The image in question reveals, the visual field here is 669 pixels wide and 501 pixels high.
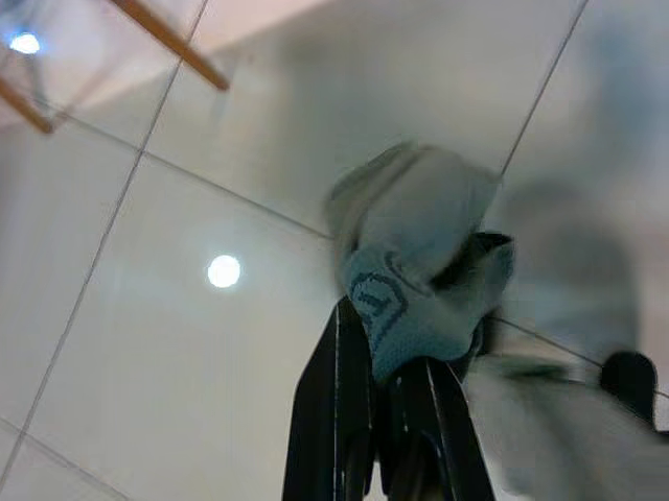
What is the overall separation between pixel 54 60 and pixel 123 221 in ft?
1.12

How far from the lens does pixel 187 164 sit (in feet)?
2.46

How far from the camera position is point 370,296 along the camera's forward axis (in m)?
0.08

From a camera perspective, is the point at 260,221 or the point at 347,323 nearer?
the point at 347,323

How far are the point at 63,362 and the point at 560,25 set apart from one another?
103.0cm

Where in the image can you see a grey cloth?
(418, 260)

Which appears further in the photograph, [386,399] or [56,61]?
[56,61]

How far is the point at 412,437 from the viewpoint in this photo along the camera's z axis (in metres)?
0.07

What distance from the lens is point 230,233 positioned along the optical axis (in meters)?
0.73

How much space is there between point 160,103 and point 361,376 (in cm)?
81.2

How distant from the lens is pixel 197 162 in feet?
2.45

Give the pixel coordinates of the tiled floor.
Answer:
[156, 313]

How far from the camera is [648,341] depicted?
0.61m

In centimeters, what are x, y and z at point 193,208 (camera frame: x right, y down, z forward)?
(-25.1, -7.4, 74.8)

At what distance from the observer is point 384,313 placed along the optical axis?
81mm

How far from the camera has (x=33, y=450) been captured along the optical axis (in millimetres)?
821

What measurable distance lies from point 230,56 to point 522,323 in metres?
0.64

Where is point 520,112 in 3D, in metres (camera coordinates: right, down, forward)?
(0.274, -0.208, 0.638)
